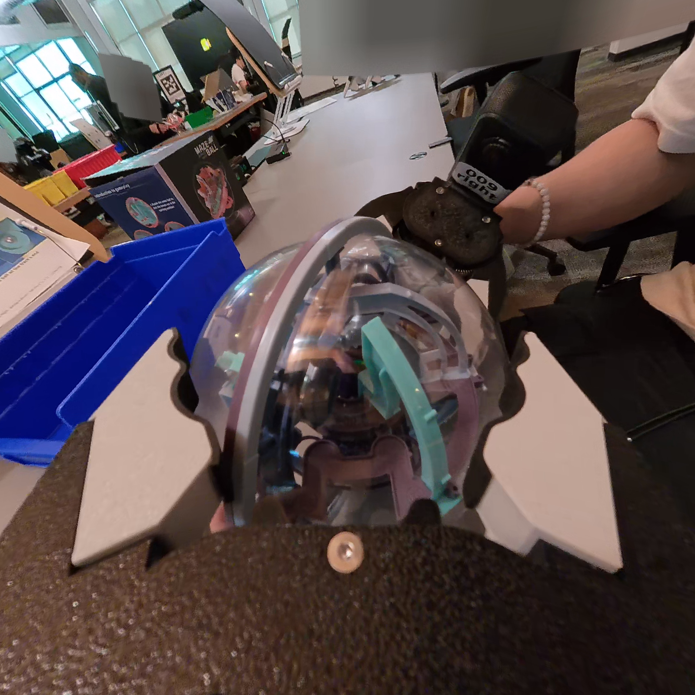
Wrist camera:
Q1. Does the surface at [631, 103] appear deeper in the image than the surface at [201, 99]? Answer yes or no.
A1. No.

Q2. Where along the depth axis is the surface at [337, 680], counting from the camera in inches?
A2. 1.5 in from the camera.

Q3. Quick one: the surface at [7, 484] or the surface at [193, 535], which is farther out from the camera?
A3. The more distant is the surface at [7, 484].

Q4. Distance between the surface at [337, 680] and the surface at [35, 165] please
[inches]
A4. Estimated: 111.1 in.

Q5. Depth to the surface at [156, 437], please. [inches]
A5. About 2.9 in from the camera.

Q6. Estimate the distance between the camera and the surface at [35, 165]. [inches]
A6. I'd estimate 71.1 in.

